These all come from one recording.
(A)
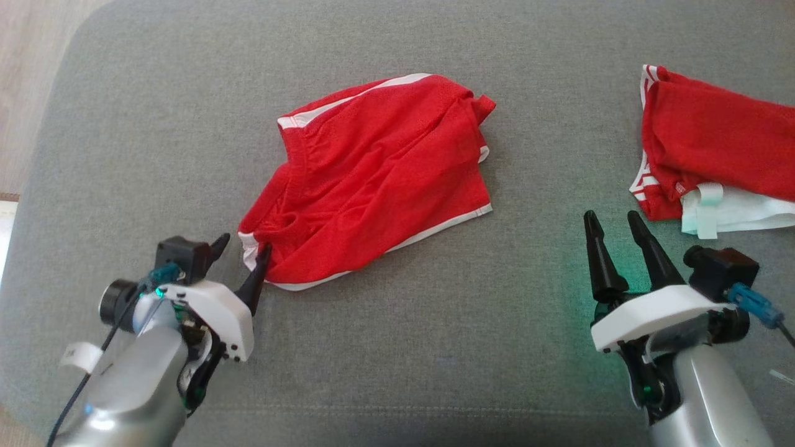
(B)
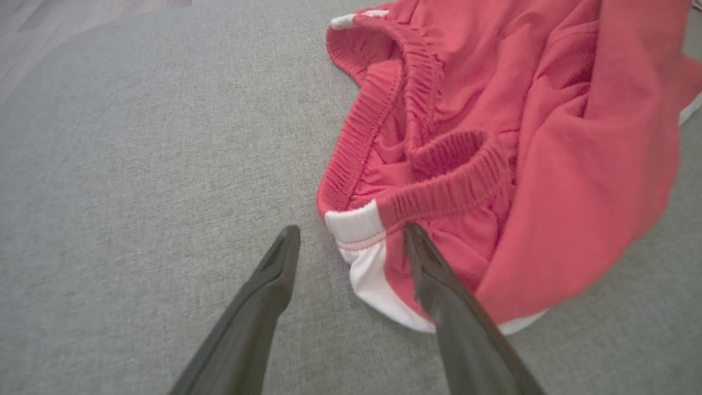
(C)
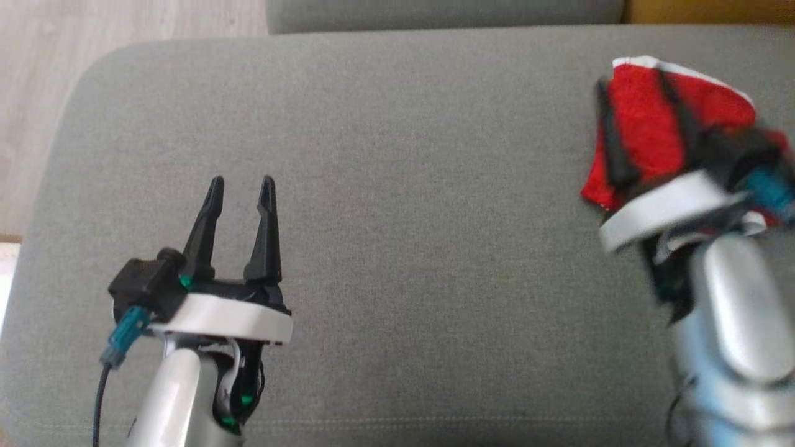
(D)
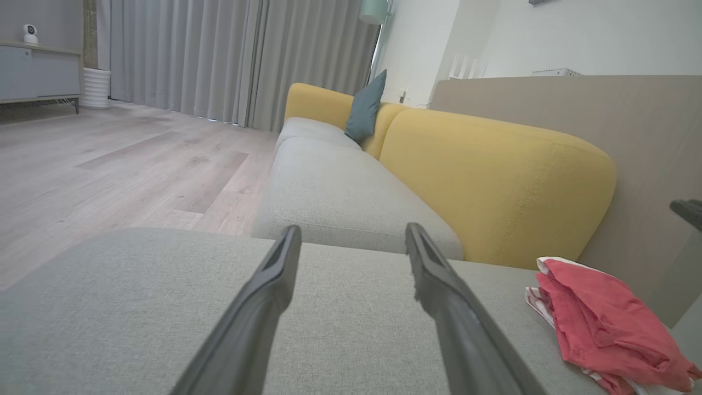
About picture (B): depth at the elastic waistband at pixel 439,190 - 9.8cm
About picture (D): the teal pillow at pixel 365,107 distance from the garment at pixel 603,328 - 180.9cm
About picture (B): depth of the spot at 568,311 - 10.7cm
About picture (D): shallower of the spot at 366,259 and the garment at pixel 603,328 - The garment at pixel 603,328
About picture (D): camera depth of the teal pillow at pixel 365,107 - 188.6cm
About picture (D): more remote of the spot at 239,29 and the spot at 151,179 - The spot at 239,29
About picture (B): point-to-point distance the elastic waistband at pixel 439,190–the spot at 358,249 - 3.7cm
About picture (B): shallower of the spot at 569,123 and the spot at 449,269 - The spot at 449,269
